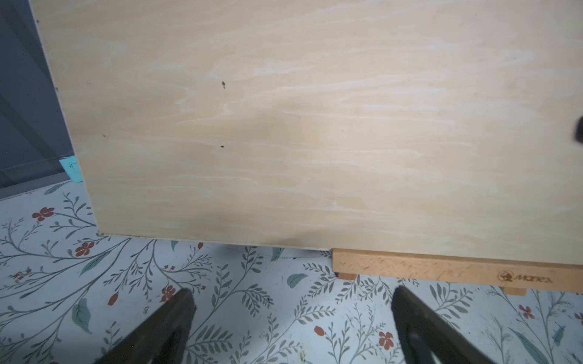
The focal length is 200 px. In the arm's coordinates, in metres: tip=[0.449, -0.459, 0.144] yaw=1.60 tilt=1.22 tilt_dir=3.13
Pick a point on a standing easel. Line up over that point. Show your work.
Standing easel: at (441, 271)
Going straight down, the gripper lands at: (277, 339)
Gap right in the picture ≈ 0.133 m
Gap up in the picture ≈ 0.037 m
Picture right, in the arm's axes = (cos(yaw), sin(yaw)) = (cos(1.60), sin(1.60)) = (-0.029, 1.000)
Picture up, in the arm's axes = (-sin(yaw), cos(yaw)) = (-1.000, -0.029)
Move = gap right × picture right + gap up × picture up = 0.133 × (-0.029, 1.000) + 0.037 × (-1.000, -0.029) = (-0.041, 0.132) m
New position = tip + move = (0.449, -0.459) + (-0.041, 0.132) = (0.408, -0.327) m
Length of the move = √((-0.041)² + 0.132²) = 0.138 m
Lined up before the move (within 0.02 m)? 0.138 ≥ 0.02, so no
